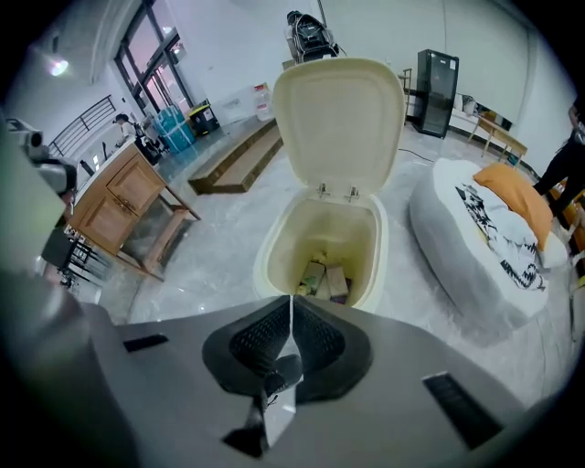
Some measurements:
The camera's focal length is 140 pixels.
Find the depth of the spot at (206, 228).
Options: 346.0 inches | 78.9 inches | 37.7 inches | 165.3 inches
37.7 inches
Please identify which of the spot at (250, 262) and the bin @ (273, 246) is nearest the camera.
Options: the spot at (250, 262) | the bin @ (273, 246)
the bin @ (273, 246)
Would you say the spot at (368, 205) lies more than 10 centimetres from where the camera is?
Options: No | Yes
Yes
